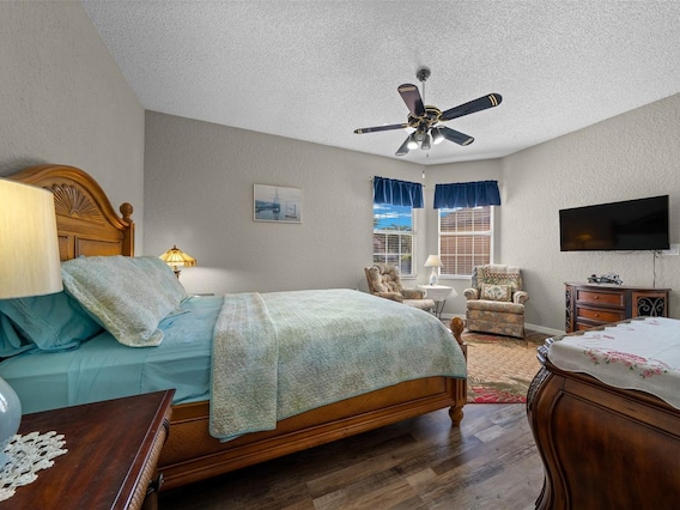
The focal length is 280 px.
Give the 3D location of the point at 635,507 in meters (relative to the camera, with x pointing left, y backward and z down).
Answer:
(-0.85, -0.75, 0.72)

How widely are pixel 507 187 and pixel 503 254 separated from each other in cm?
112

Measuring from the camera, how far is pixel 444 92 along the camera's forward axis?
110 inches

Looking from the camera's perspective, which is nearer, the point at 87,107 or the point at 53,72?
the point at 53,72

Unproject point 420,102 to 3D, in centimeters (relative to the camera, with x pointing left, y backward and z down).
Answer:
(-63, -214, -118)

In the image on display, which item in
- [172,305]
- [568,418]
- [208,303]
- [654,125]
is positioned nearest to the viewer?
[568,418]

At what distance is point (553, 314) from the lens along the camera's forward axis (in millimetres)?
3888

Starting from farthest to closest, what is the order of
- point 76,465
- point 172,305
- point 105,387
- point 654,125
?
point 654,125 > point 172,305 > point 105,387 > point 76,465

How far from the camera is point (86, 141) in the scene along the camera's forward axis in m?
2.15

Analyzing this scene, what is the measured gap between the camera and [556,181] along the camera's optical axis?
3860mm

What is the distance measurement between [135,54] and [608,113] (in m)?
4.93

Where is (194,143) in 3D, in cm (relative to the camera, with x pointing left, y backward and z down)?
(178, -363, -139)

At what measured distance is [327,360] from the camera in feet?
4.88

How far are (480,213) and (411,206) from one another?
124cm

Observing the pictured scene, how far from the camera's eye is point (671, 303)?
282 centimetres

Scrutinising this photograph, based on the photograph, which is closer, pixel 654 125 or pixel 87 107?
pixel 87 107

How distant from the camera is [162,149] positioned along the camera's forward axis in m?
3.51

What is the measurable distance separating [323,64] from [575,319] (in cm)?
397

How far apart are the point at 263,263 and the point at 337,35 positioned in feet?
9.01

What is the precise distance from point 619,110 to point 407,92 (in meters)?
3.00

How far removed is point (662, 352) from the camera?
818mm

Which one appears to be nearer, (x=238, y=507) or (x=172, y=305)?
(x=238, y=507)

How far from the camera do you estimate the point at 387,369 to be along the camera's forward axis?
1629 mm
